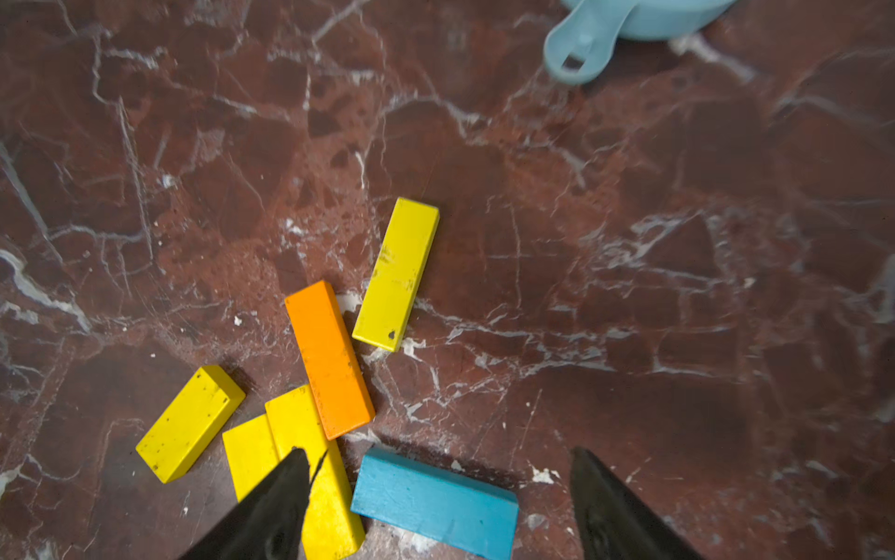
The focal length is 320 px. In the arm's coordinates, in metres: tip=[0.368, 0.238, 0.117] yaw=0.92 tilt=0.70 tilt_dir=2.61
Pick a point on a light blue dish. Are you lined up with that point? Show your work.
Light blue dish: at (581, 43)
Spot straight below the gripper: (455, 410)
Offset right in the picture ≈ 0.079 m
Offset up in the picture ≈ 0.201 m
Picture right, in the arm's axes = (cos(yaw), sin(yaw)) = (cos(0.92), sin(0.92)) = (0.606, 0.796)
Picture up, in the arm's axes = (-sin(yaw), cos(yaw)) = (-0.796, 0.606)
Move = offset right × picture right + offset up × picture up = 0.079 × (0.606, 0.796) + 0.201 × (-0.796, 0.606) = (-0.112, 0.185) m
New position = tip + move = (0.368, 0.238) + (-0.112, 0.185) = (0.256, 0.423) m
Length of the move = √((-0.112)² + 0.185²) = 0.216 m
Lined up (within 0.02 m)? 0.216 ≥ 0.02, so no
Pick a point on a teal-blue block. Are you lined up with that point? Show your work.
Teal-blue block: at (437, 500)
Spot straight below the gripper: (455, 410)
Offset right in the picture ≈ -0.009 m
Offset up in the picture ≈ -0.042 m
Picture right, in the arm's axes = (cos(yaw), sin(yaw)) = (cos(0.92), sin(0.92)) = (0.606, 0.796)
Picture up, in the arm's axes = (-sin(yaw), cos(yaw)) = (-0.796, 0.606)
Move = offset right × picture right + offset up × picture up = -0.009 × (0.606, 0.796) + (-0.042) × (-0.796, 0.606) = (0.028, -0.033) m
New position = tip + move = (0.368, 0.238) + (0.028, -0.033) = (0.396, 0.205) m
Length of the move = √(0.028² + (-0.033)²) = 0.043 m
Lined up (within 0.02 m)? 0.043 ≥ 0.02, so no
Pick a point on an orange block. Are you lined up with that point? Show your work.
Orange block: at (330, 359)
Spot straight below the gripper: (455, 410)
Offset right in the picture ≈ -0.076 m
Offset up in the picture ≈ 0.027 m
Picture right, in the arm's axes = (cos(yaw), sin(yaw)) = (cos(0.92), sin(0.92)) = (0.606, 0.796)
Picture up, in the arm's axes = (-sin(yaw), cos(yaw)) = (-0.796, 0.606)
Move = offset right × picture right + offset up × picture up = -0.076 × (0.606, 0.796) + 0.027 × (-0.796, 0.606) = (-0.068, -0.044) m
New position = tip + move = (0.368, 0.238) + (-0.068, -0.044) = (0.300, 0.194) m
Length of the move = √((-0.068)² + (-0.044)²) = 0.081 m
Lined up (within 0.02 m)? 0.081 ≥ 0.02, so no
